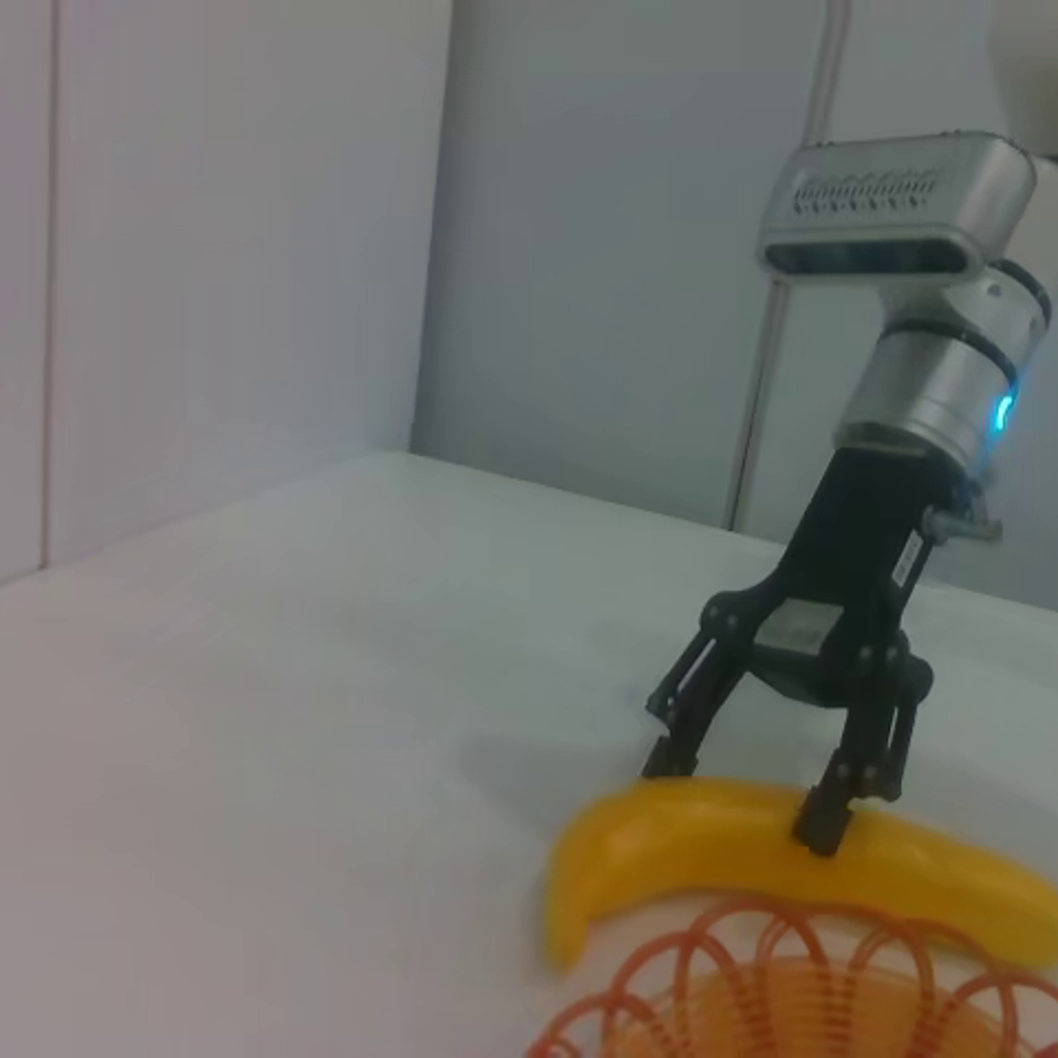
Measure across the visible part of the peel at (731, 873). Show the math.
Actual size ≈ 17.3 cm
Opposite edges: (547, 875), (1031, 871)
Apparent size = √((1031 − 547)² + (875 − 871)²) = 484 px
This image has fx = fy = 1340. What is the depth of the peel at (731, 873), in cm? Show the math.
Depth = focal length × actual size / apparent size = 1340 × 17.3 / 484 = 47.9 cm
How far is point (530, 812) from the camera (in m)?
0.518
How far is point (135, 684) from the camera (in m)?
0.567
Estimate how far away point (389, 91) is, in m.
0.845
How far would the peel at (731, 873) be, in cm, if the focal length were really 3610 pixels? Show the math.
Depth = focal length × actual size / apparent size = 3610 × 17.3 / 484 = 129.0 cm
